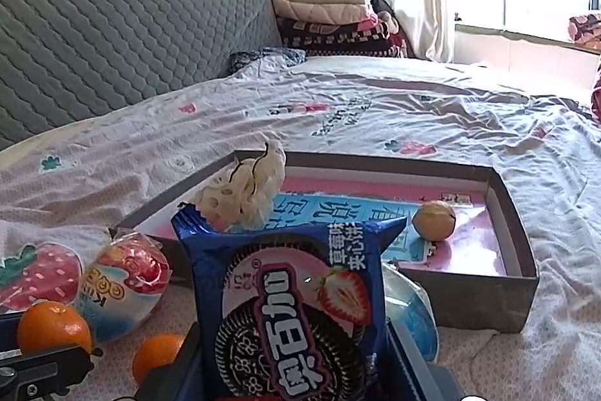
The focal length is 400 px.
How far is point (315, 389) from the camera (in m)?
0.099
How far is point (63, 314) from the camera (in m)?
0.163
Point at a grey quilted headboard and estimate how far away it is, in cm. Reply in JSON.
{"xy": [44, 18], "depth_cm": 67.9}
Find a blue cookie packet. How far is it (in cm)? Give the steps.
Position in the image: (292, 319)
Edge pixels: (197, 316), (386, 328)
Apparent size = sqrt((386 - 197)**2 + (328 - 316)**2) = 189 px
Actual size ~ 5.1 cm
Distance from the camera = focal length * actual size / apparent size = 400 * 5.1 / 189 = 10.8 cm
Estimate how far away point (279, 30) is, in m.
1.924
